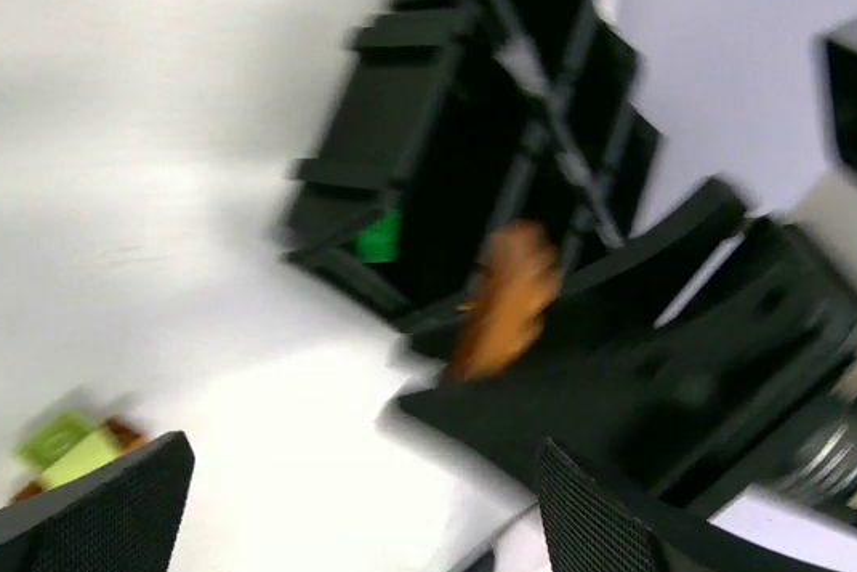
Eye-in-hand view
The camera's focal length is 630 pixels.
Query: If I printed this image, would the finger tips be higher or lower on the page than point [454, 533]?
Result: The finger tips are higher in the image.
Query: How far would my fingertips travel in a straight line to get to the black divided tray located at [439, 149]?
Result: It's 36.2 cm.
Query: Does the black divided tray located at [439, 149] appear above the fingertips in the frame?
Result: Yes.
